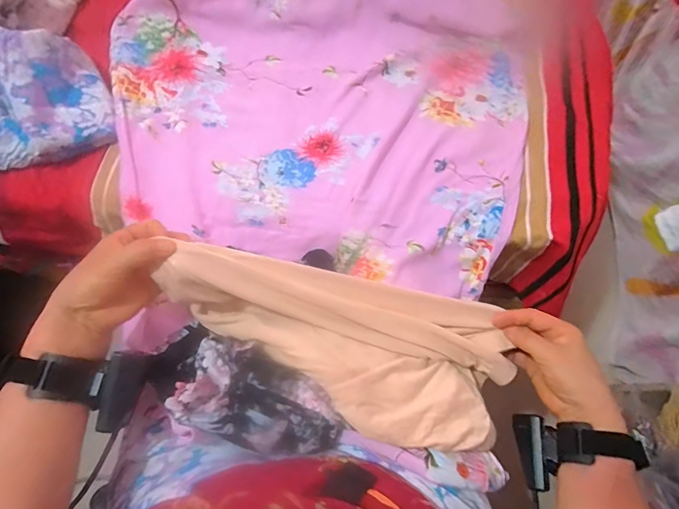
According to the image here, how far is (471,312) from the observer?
442 mm

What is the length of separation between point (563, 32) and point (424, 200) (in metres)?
0.34

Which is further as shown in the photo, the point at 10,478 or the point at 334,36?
the point at 334,36

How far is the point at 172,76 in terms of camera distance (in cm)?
57.7

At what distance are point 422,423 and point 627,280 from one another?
742 mm

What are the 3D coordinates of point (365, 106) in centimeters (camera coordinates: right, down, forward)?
(3.5, -20.3, 55.0)

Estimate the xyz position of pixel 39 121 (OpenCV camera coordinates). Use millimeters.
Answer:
(-366, -162, 486)

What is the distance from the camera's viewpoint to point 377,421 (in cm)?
37.9

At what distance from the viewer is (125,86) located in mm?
557

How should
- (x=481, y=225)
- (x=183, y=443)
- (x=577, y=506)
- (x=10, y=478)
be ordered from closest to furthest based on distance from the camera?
1. (x=10, y=478)
2. (x=577, y=506)
3. (x=183, y=443)
4. (x=481, y=225)

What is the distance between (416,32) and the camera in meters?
0.58

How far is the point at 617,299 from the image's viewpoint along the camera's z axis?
0.90m

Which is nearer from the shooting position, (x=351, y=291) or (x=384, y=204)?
(x=351, y=291)

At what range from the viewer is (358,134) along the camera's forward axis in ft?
1.76

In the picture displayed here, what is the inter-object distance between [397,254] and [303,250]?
12.0 cm

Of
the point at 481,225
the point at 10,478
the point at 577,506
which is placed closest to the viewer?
the point at 10,478

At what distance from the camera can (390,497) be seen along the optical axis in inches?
13.89

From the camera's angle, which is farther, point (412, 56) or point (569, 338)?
point (412, 56)

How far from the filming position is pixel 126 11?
0.58 metres

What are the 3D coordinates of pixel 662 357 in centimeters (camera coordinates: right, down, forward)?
(60.9, 19.4, 76.4)

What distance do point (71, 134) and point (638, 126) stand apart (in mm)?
1067

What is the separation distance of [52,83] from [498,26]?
602 millimetres

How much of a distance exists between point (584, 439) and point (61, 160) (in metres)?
0.68
